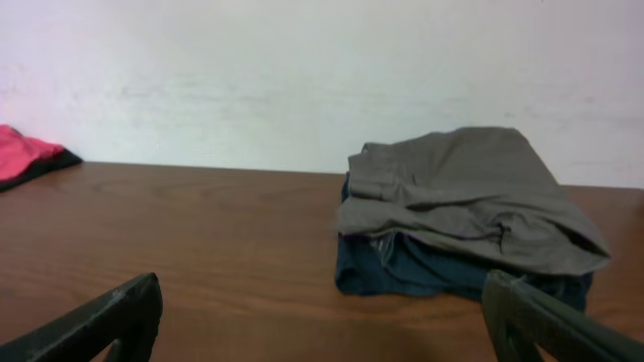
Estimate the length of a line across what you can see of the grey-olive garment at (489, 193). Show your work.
Physical size ≈ 28.5 cm
Opposite edges: (350, 166), (581, 211)
Size in the image = √((581 − 350)² + (211 − 166)²) = 235 px
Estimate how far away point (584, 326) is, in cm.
6.3
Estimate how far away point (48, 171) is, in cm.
62.0
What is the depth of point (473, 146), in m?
0.466
